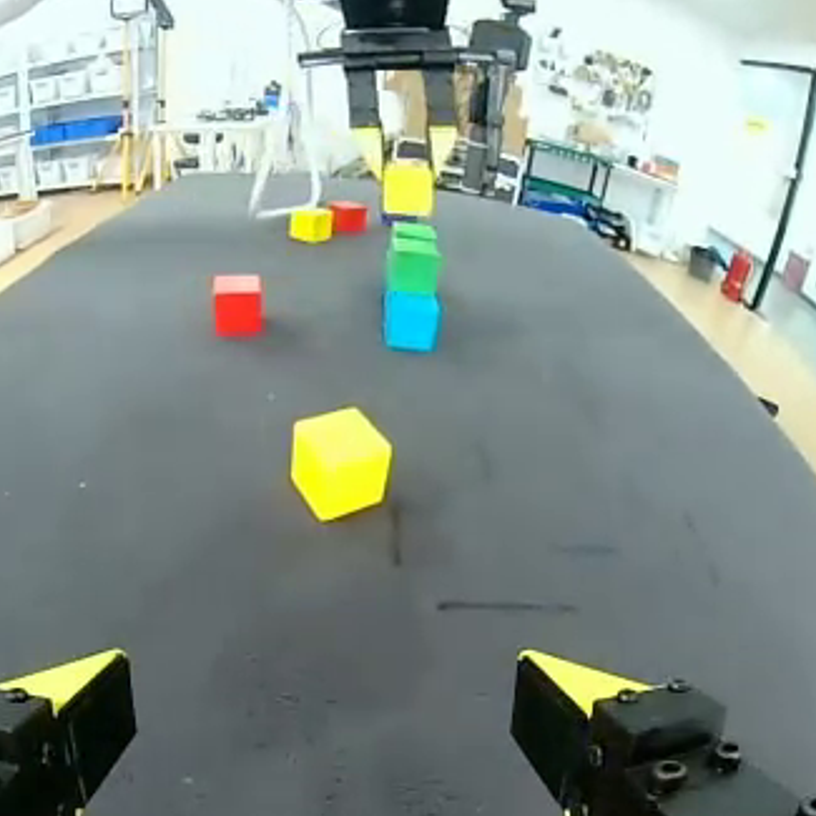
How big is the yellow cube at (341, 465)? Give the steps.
Real size: about 4.0 cm
Opposite edges: (328, 415), (353, 510)
Size in pixels = sqrt((353 - 328)^2 + (510 - 415)^2) = 98 px
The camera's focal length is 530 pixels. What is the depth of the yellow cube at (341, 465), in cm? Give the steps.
Distance = focal length * real size / size in pixels = 530 * 4.0 / 98 = 21.6 cm
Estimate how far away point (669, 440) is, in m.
0.282
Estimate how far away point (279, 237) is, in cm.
49.2
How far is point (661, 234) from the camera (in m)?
3.668
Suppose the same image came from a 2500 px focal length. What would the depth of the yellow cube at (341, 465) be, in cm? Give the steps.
Distance = focal length * real size / size in pixels = 2500 * 4.0 / 98 = 102.0 cm
